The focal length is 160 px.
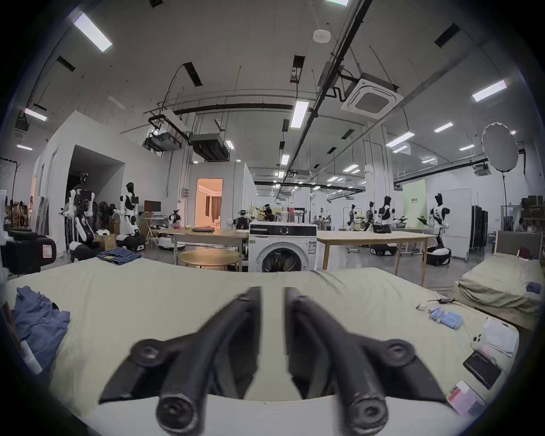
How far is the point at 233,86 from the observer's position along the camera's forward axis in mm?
4063

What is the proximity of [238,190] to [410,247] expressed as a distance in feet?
20.66

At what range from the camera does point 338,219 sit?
777.7cm

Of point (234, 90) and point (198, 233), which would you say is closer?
point (198, 233)

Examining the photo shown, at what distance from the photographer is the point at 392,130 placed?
5391 millimetres

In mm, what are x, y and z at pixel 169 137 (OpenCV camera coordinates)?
(-3482, -2701, 4279)

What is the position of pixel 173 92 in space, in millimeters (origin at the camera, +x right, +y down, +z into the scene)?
(-3590, -4537, 3905)

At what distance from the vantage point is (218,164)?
242.70 inches

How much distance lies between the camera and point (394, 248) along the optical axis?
3.32 meters

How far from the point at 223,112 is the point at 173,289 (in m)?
6.84

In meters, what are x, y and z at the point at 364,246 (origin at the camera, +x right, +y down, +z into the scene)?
(2.991, 0.922, 4.627)

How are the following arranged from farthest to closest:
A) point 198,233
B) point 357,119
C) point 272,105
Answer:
point 357,119 > point 272,105 > point 198,233

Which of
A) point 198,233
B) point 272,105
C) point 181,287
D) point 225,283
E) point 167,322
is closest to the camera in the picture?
point 167,322

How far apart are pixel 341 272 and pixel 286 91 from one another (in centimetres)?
518.4

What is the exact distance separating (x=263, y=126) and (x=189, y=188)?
443.8 cm

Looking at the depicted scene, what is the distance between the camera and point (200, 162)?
6318 mm

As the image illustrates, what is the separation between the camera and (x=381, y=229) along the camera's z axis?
1845 mm

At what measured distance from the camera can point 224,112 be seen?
5.53 m

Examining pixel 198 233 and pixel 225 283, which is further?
pixel 198 233

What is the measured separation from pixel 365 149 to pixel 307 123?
376.5cm

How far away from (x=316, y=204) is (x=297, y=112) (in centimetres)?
541.4

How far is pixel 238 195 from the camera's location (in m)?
6.25

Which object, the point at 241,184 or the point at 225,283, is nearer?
the point at 225,283
